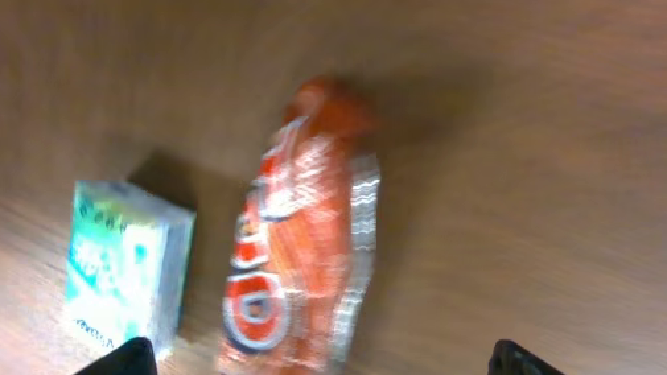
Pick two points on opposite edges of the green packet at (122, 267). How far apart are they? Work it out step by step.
Actual size ≈ 5.1 cm
Endpoints: (67, 259), (184, 276)
Apparent size = √((184 - 67)² + (276 - 259)²) = 118 px
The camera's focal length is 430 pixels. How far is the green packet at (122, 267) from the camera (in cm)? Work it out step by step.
Distance from the camera = focal length · actual size / apparent size = 430 · 5.1 / 118 = 18.6 cm
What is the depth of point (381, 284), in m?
0.168
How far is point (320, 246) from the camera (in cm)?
14.8
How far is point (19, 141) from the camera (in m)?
0.233
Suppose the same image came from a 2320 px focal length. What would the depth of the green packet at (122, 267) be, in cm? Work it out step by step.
Distance from the camera = focal length · actual size / apparent size = 2320 · 5.1 / 118 = 100.3 cm
